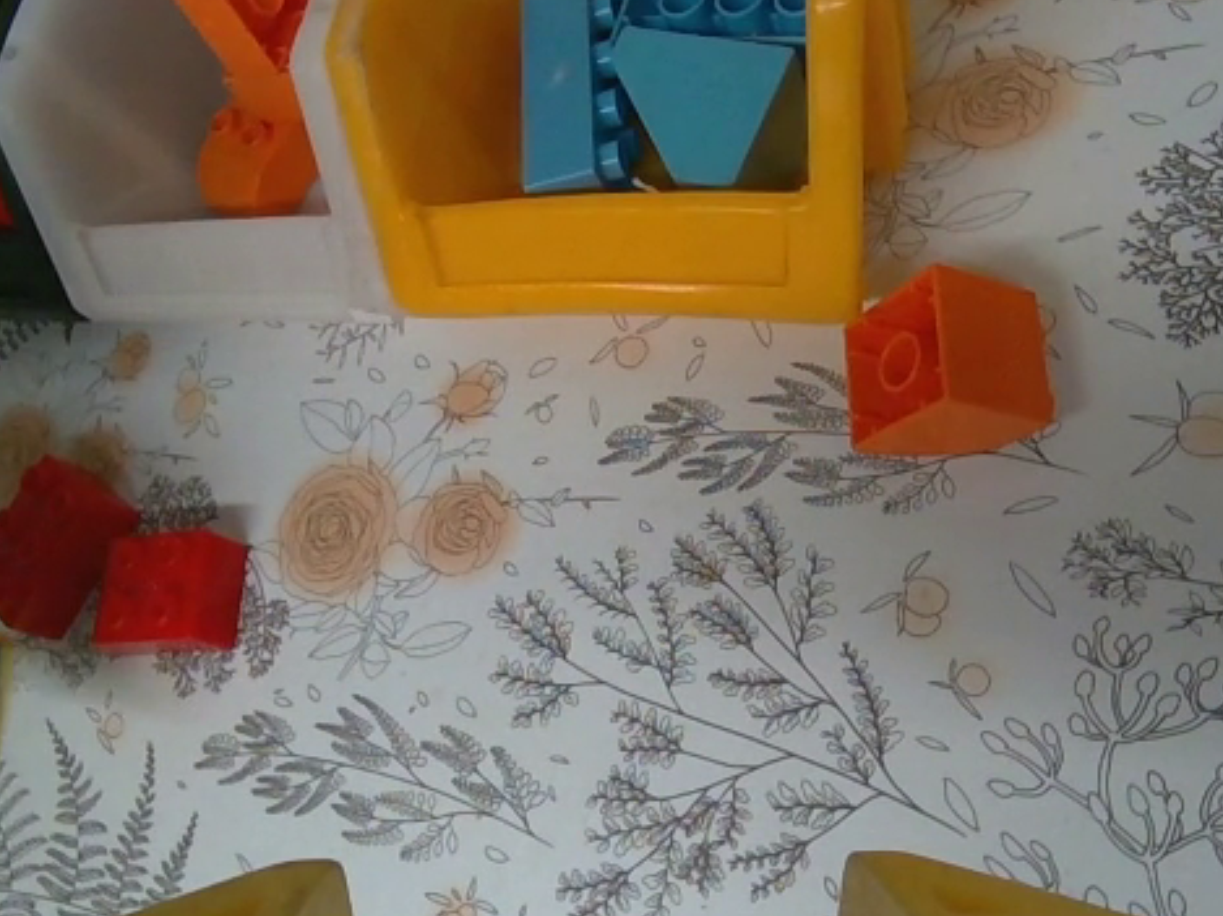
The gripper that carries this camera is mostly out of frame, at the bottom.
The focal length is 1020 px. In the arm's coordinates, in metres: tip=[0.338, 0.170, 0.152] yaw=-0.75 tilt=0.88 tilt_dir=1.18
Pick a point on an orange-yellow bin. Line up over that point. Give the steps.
Orange-yellow bin: pixel (423, 48)
Spot straight below the gripper: (849, 902)
Error right in the image ≈ -0.071 m
Error up in the image ≈ 0.198 m
Image right, in the arm's axes = (cos(yaw), sin(yaw)) = (cos(-0.75), sin(-0.75)) = (0.732, -0.682)
Image up, in the arm's axes = (-sin(yaw), cos(yaw)) = (0.682, 0.732)
Move = error right · image right + error up · image up = -0.071 · (0.732, -0.682) + 0.198 · (0.682, 0.732) = (0.083, 0.193) m
Goal = tip + move = (0.338, 0.170) + (0.083, 0.193) = (0.421, 0.363) m
Length of the move = √(0.083² + 0.193²) = 0.210 m
Lined up to begin with (within 0.02 m)? 0.210 ≥ 0.02, so no
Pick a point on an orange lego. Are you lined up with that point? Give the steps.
Orange lego: pixel (950, 379)
Spot straight below the gripper: (849, 902)
Error right in the image ≈ 0.037 m
Error up in the image ≈ 0.097 m
Image right, in the arm's axes = (cos(yaw), sin(yaw)) = (cos(-0.75), sin(-0.75)) = (0.732, -0.682)
Image up, in the arm's axes = (-sin(yaw), cos(yaw)) = (0.682, 0.732)
Move = error right · image right + error up · image up = 0.037 · (0.732, -0.682) + 0.097 · (0.682, 0.732) = (0.093, 0.046) m
Goal = tip + move = (0.338, 0.170) + (0.093, 0.046) = (0.431, 0.216) m
Length of the move = √(0.093² + 0.046²) = 0.104 m
Lined up (within 0.02 m)? 0.104 ≥ 0.02, so no
